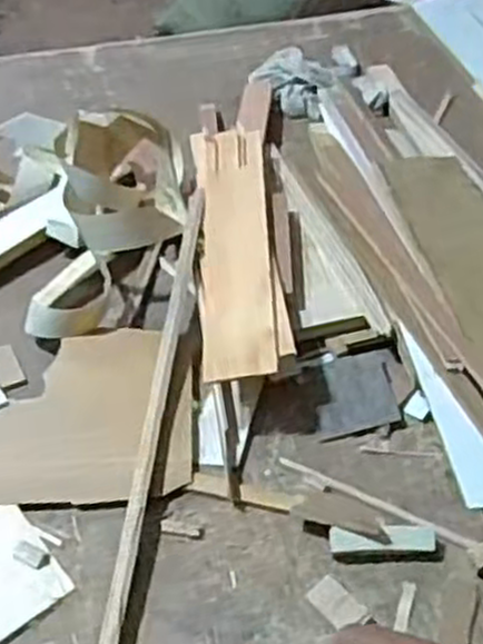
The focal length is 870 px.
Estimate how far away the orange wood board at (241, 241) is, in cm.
87.8
